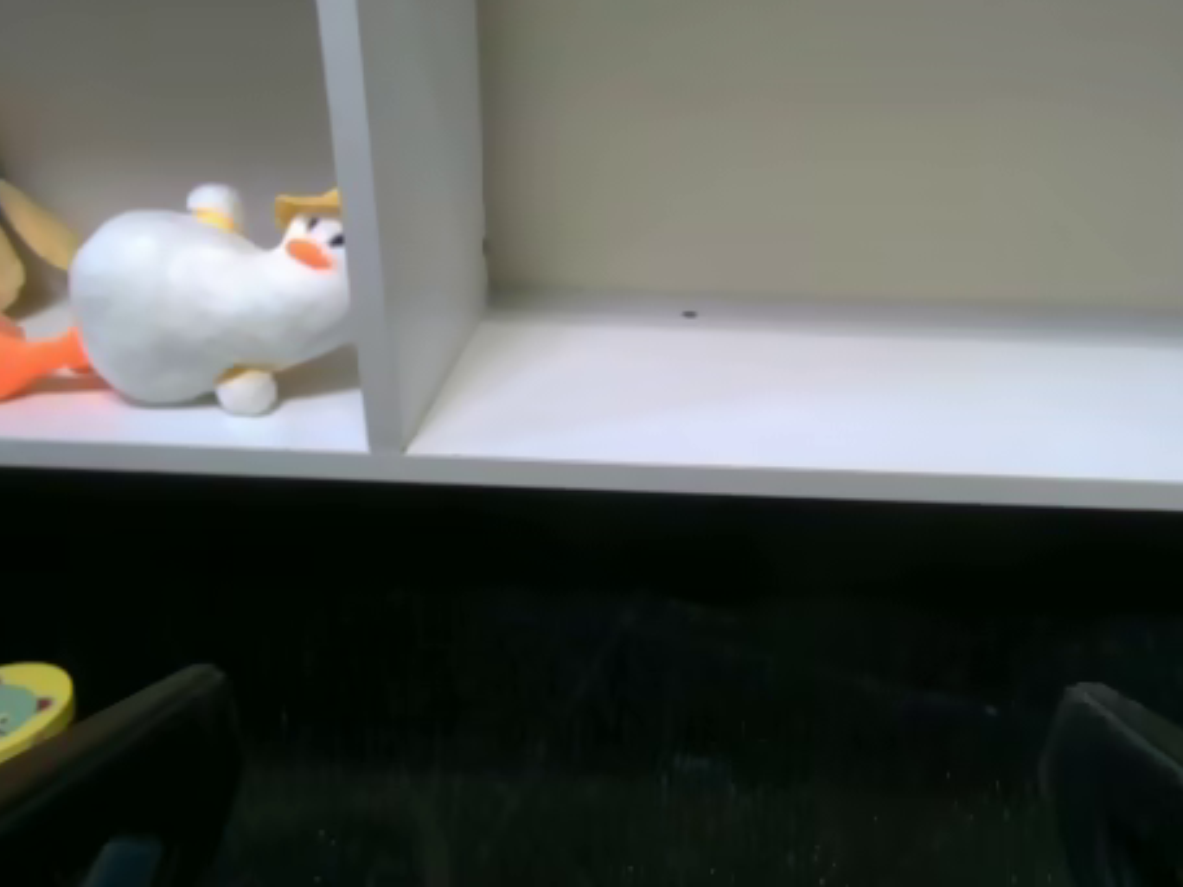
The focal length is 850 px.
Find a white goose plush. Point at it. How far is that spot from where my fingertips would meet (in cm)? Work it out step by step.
Where the fingertips would meet: at (646, 689), depth ≈ 9.9 cm
White goose plush: at (208, 312), depth ≈ 32.2 cm
Forward = object depth − fingertip depth = 32.2 − 9.9 = 22.3 cm
Right of the fingertips ≈ -16.6 cm
Down from the fingertips ≈ -7.5 cm
Straight-line distance = √(forward² + right² + down²) = √(22.3² + (-16.6)² + (-7.5)²) = 28.8 cm
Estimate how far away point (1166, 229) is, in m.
0.462
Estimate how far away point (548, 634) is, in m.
0.367
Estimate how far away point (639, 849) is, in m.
0.274
